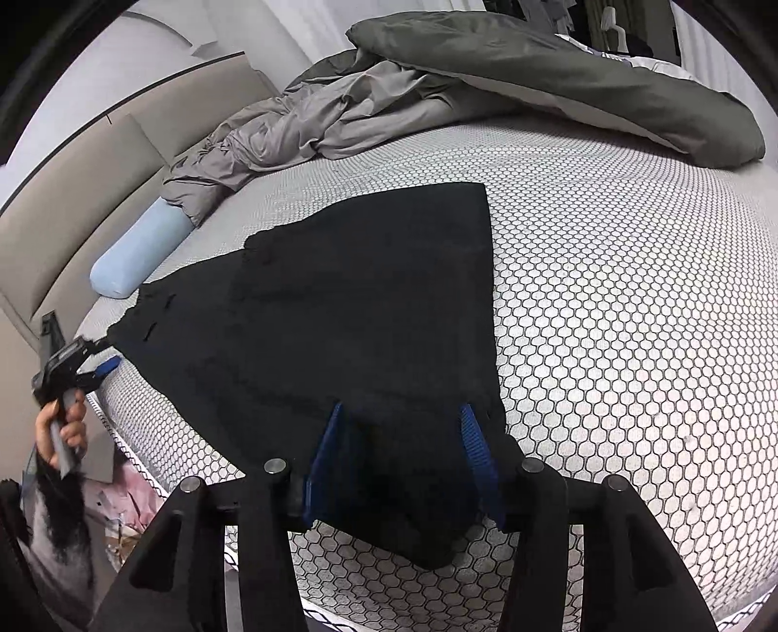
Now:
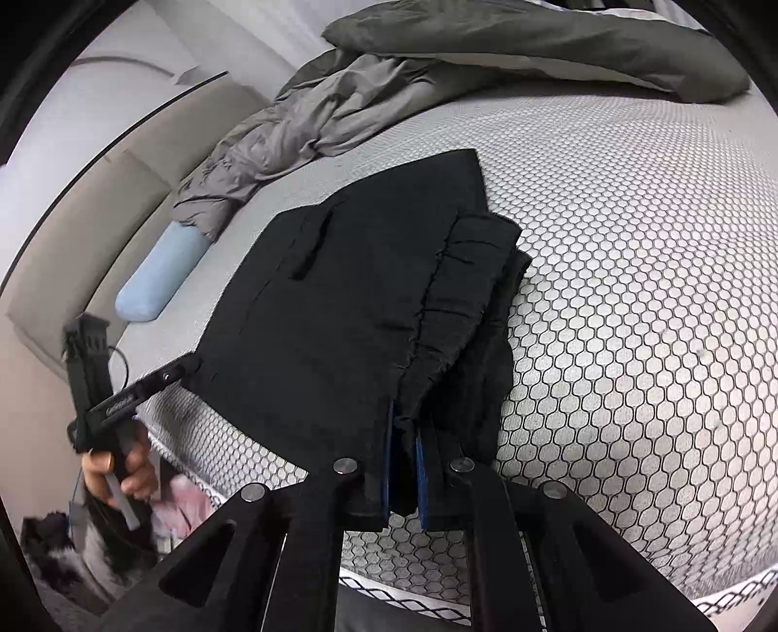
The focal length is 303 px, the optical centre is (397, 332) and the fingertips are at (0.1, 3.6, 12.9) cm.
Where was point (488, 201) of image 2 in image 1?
[494, 244]
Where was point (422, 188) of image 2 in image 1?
[422, 219]
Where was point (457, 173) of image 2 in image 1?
[463, 208]
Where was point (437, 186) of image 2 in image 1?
[439, 219]
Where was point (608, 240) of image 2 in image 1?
[606, 301]
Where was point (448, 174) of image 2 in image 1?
[453, 208]
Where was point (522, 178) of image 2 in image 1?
[532, 225]
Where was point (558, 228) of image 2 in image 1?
[559, 281]
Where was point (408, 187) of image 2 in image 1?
[407, 214]
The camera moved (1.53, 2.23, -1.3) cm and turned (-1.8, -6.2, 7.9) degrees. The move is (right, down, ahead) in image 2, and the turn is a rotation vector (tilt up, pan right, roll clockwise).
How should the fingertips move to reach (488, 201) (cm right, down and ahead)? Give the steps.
Match in image 1: (494, 244)
Lens distortion: too large to triangulate
Depth ≈ 23.1 cm
Right of the camera ≈ 7.8 cm
Down from the camera ≈ -11.1 cm
From the fingertips = (right, down, depth) - fingertips = (7.8, -11.1, 23.1) - (0.1, 3.6, 12.9) = (7.7, -14.7, 10.2) cm
Between the fingers? no
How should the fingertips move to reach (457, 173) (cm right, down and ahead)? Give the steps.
Match in image 1: (463, 208)
Lens distortion: too large to triangulate
Depth ≈ 24.6 cm
Right of the camera ≈ 5.6 cm
Down from the camera ≈ -14.6 cm
From the fingertips = (right, down, depth) - fingertips = (5.6, -14.6, 24.6) - (0.1, 3.6, 12.9) = (5.5, -18.2, 11.7) cm
Between the fingers? no
